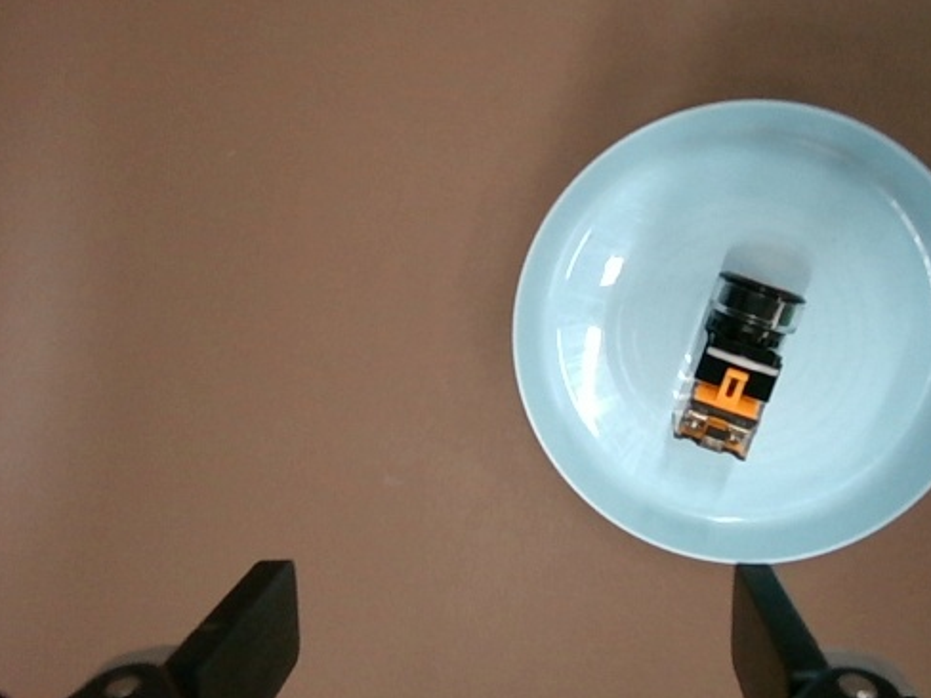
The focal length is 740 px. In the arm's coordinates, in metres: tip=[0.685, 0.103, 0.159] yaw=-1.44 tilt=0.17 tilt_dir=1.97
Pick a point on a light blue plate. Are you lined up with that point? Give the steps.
Light blue plate: at (792, 197)
Spot straight below the gripper: (600, 420)
Error right in the image ≈ 0.078 m
Error up in the image ≈ 0.093 m
Image right, in the arm's axes = (cos(yaw), sin(yaw)) = (cos(-1.44), sin(-1.44)) = (0.130, -0.991)
Image up, in the arm's axes = (-sin(yaw), cos(yaw)) = (0.991, 0.130)
Move = error right * image right + error up * image up = 0.078 * (0.130, -0.991) + 0.093 * (0.991, 0.130) = (0.102, -0.065) m
Goal = tip + move = (0.685, 0.103) + (0.102, -0.065) = (0.787, 0.038) m
Length of the move = sqrt(0.102^2 + (-0.065)^2) = 0.121 m
Lined up (within 0.02 m)? 0.121 >= 0.02, so no
